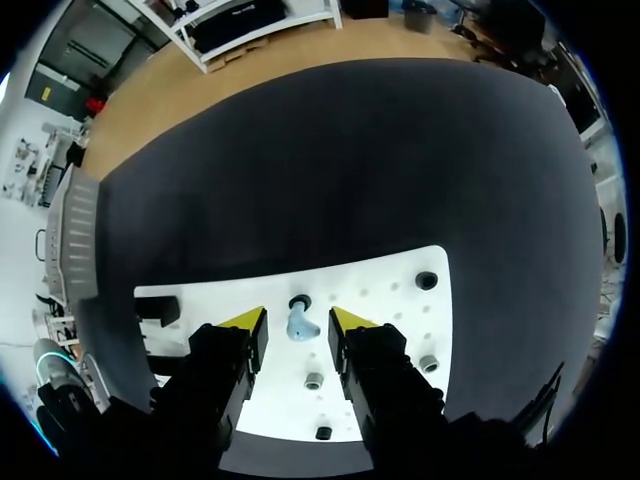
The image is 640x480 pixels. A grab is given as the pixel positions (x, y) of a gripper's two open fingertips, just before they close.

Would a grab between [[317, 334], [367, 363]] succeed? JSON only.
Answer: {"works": false, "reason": "finger_hits_object"}

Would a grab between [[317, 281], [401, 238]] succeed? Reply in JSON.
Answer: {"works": false, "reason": "misses"}

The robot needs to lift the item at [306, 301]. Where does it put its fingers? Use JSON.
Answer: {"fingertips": [[284, 329], [327, 295]]}

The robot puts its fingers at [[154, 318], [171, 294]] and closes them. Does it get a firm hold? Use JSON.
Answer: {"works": false, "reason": "too_narrow"}

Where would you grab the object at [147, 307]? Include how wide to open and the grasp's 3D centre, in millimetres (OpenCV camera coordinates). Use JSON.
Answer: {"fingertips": [[158, 283], [167, 329]], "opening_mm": 44, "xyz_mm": [-134, 68, 155]}

